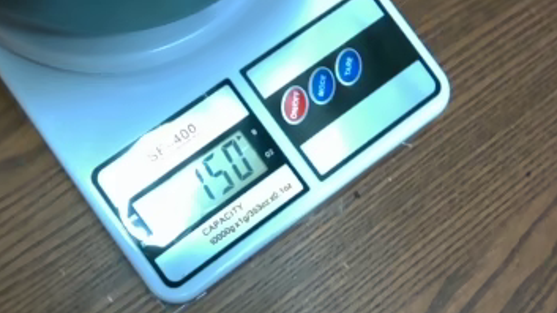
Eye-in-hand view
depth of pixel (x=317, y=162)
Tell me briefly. Pixel (x=317, y=162) sits 21.1 centimeters from the camera.
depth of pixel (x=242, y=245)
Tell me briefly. Pixel (x=242, y=245) sits 19.7 centimeters from the camera.
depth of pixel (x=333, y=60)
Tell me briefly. Pixel (x=333, y=60) sits 22.1 centimeters from the camera.
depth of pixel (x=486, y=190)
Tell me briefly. Pixel (x=486, y=190) sits 23.4 centimeters from the camera.
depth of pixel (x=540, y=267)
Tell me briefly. Pixel (x=540, y=267) sits 22.7 centimeters from the camera.
